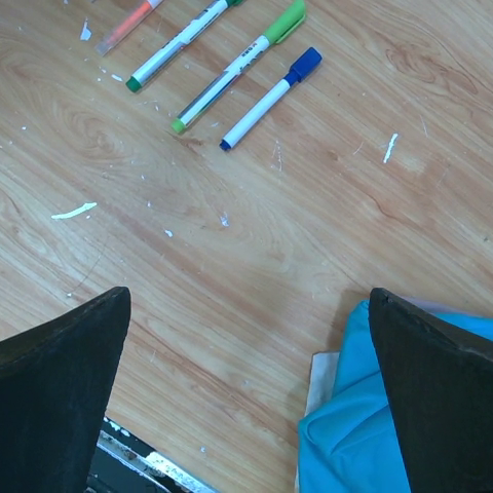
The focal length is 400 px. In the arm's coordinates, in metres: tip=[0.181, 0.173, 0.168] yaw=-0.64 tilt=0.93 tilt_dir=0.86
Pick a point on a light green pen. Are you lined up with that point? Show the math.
Light green pen: at (292, 17)
Going straight down, the gripper lands at: (224, 282)
Gap right in the image ≈ 0.051 m
Gap up in the image ≈ 0.203 m
Image right, in the arm's axes = (cos(yaw), sin(yaw)) = (cos(-0.64), sin(-0.64)) = (0.802, -0.597)
Image up, in the arm's axes = (-sin(yaw), cos(yaw)) = (0.597, 0.802)
Move = gap right × image right + gap up × image up = 0.051 × (0.802, -0.597) + 0.203 × (0.597, 0.802) = (0.162, 0.132) m
New position = tip + move = (0.181, 0.173) + (0.162, 0.132) = (0.343, 0.305) m
Length of the move = √(0.162² + 0.132²) = 0.209 m
Lined up (within 0.02 m)? 0.209 ≥ 0.02, so no
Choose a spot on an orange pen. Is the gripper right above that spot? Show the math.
Orange pen: at (107, 46)
Going straight down, the gripper lands at: (224, 282)
Gap right in the image ≈ -0.090 m
Gap up in the image ≈ 0.178 m
Image right, in the arm's axes = (cos(yaw), sin(yaw)) = (cos(-0.64), sin(-0.64)) = (0.802, -0.597)
Image up, in the arm's axes = (-sin(yaw), cos(yaw)) = (0.597, 0.802)
Move = gap right × image right + gap up × image up = -0.090 × (0.802, -0.597) + 0.178 × (0.597, 0.802) = (0.034, 0.196) m
New position = tip + move = (0.181, 0.173) + (0.034, 0.196) = (0.215, 0.369) m
Length of the move = √(0.034² + 0.196²) = 0.199 m
Lined up (within 0.02 m)? 0.199 ≥ 0.02, so no
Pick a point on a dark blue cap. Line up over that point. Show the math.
Dark blue cap: at (308, 62)
Going straight down, the gripper lands at: (224, 282)
Gap right in the image ≈ 0.063 m
Gap up in the image ≈ 0.169 m
Image right, in the arm's axes = (cos(yaw), sin(yaw)) = (cos(-0.64), sin(-0.64)) = (0.802, -0.597)
Image up, in the arm's axes = (-sin(yaw), cos(yaw)) = (0.597, 0.802)
Move = gap right × image right + gap up × image up = 0.063 × (0.802, -0.597) + 0.169 × (0.597, 0.802) = (0.151, 0.098) m
New position = tip + move = (0.181, 0.173) + (0.151, 0.098) = (0.332, 0.271) m
Length of the move = √(0.151² + 0.098²) = 0.180 m
Already lined up (within 0.02 m)? 0.180 ≥ 0.02, so no
